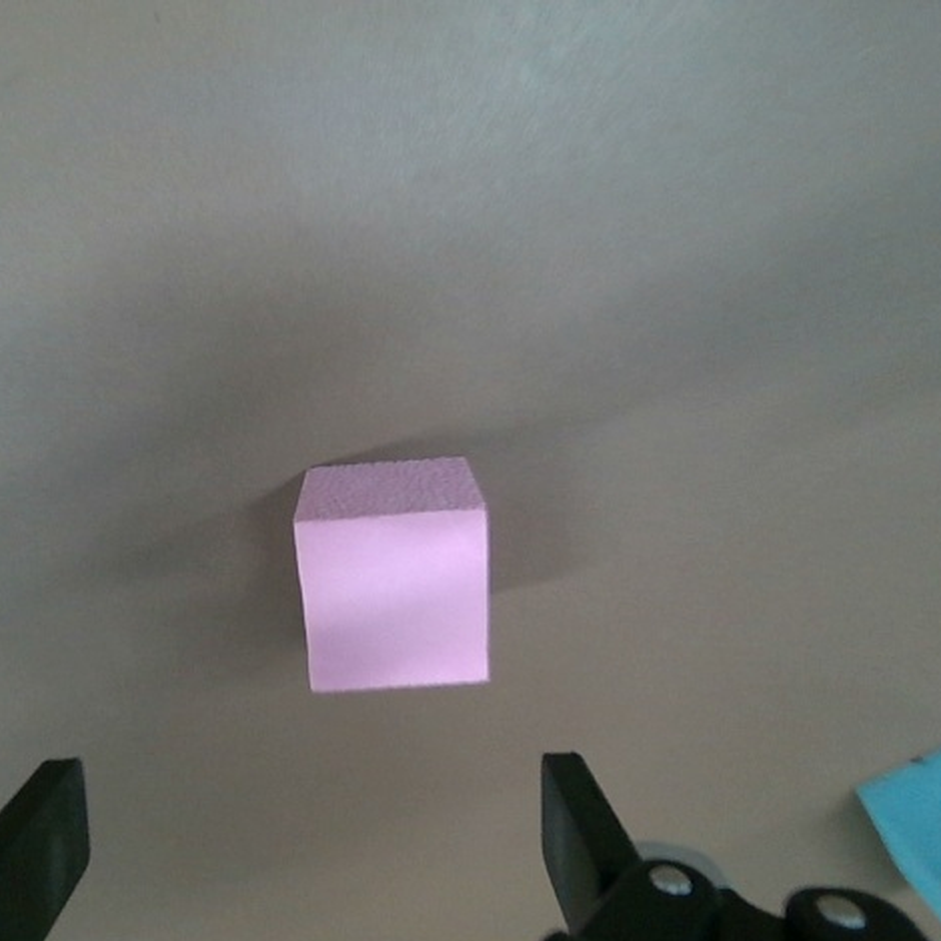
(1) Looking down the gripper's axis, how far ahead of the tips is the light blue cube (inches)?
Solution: 5.9
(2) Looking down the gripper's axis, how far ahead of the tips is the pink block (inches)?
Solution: 3.0
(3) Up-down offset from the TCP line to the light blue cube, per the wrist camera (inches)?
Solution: down 3.8
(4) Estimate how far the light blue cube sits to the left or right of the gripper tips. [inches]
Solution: right 9.9
